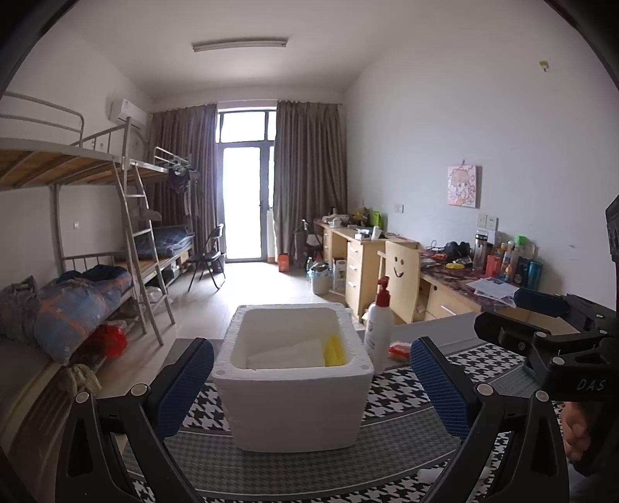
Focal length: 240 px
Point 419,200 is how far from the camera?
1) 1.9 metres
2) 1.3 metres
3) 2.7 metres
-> 1)
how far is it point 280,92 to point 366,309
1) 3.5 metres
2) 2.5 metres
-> 1)
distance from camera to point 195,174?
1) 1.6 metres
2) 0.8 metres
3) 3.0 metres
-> 3)
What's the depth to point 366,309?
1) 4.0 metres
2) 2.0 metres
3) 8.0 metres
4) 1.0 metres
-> 2)
